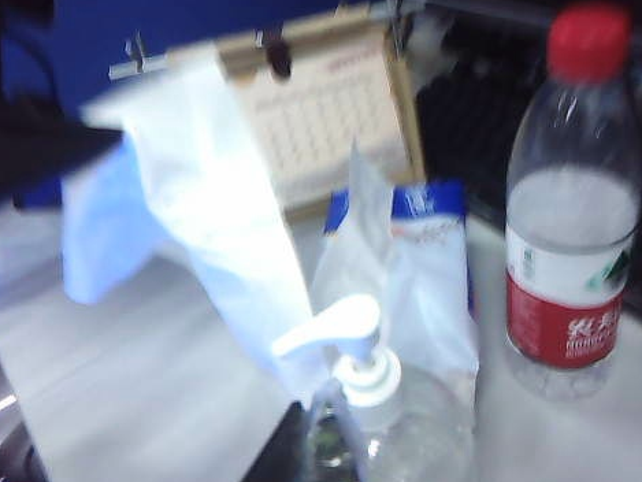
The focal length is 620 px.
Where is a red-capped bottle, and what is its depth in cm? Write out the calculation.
Position in the image: (574, 181)
Endpoints: (507, 200), (639, 200)
Size in the image = 639 − 507 = 132 px
True size ≈ 6.1 cm
Distance from the camera = focal length × true size ÷ size in the image = 620 × 6.1 ÷ 132 = 28.7 cm
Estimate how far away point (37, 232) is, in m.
0.551
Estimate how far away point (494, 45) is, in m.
0.624
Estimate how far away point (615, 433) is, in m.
0.358
